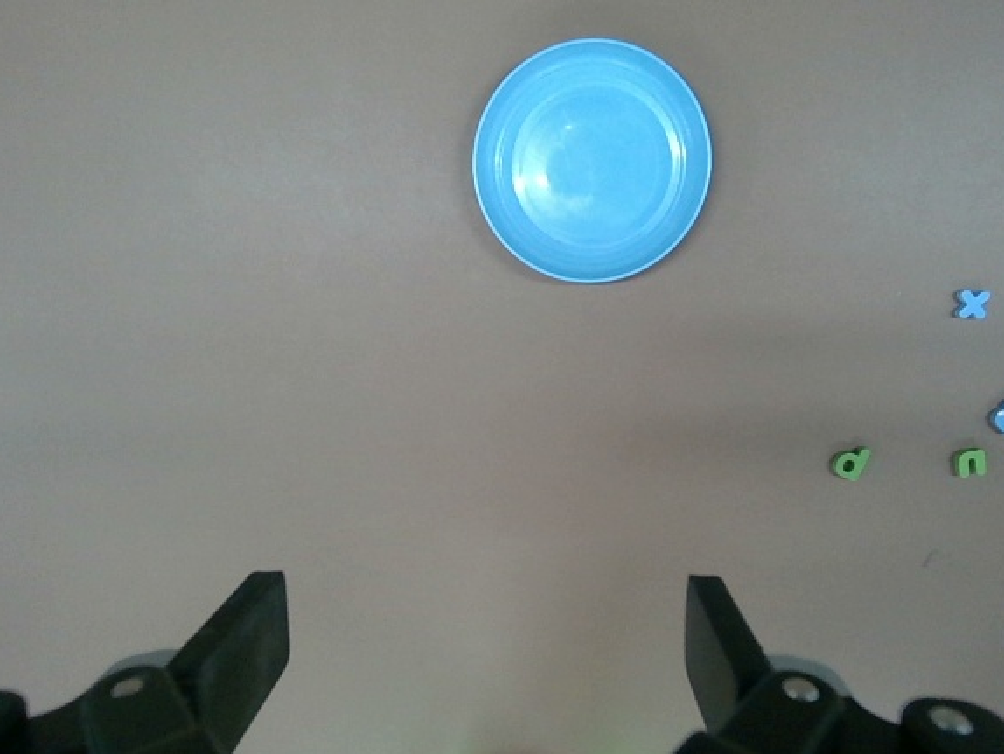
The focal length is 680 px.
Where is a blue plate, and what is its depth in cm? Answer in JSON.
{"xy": [593, 160], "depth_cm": 58.4}
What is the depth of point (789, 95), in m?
0.57
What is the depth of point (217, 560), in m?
0.67
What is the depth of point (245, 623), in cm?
12.8
